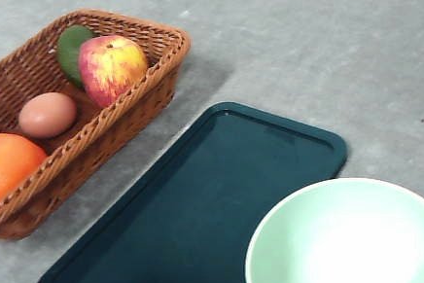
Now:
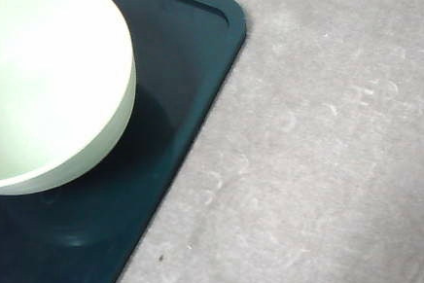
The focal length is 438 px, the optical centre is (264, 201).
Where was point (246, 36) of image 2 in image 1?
[346, 160]
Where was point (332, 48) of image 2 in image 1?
[415, 170]
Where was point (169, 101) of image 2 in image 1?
hidden
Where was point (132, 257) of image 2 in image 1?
out of view
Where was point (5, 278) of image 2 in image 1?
out of view
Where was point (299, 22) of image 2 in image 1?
[388, 152]
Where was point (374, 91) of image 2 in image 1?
out of view
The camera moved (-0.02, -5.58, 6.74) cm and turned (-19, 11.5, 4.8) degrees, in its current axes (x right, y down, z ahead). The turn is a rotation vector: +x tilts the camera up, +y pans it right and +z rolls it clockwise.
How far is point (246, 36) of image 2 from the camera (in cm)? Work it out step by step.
In image 1: (346, 160)
Lens distortion: small
Corrected for the turn = (346, 160) rotated by (19, -11.5, -4.8) degrees = (249, 1)
Disparity in y = 1 − 36 = -35 px
Pixels from centre = 1 − 201 = -200 px
Depth = (focal length × move down − pixels from centre × move ahead) / disparity = (438 × (-5.58) − (-200) × 6.74) / (-35) = (-2444.04 − (-1348)) / (-35) = -1096.04 / (-35) = 31.3 cm
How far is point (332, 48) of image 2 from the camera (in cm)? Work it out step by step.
In image 1: (415, 170)
Lens distortion: small
Corrected for the turn = (415, 170) rotated by (19, -11.5, -4.8) degrees = (320, 10)
Disparity in y = 10 − 48 = -38 px
Pixels from centre = 10 − 201 = -191 px
Depth = (focal length × move down − pixels from centre × move ahead) / disparity = (438 × (-5.58) − (-191) × 6.74) / (-38) = (-2444.04 − (-1287.34)) / (-38) = -1156.7 / (-38) = 30.4 cm
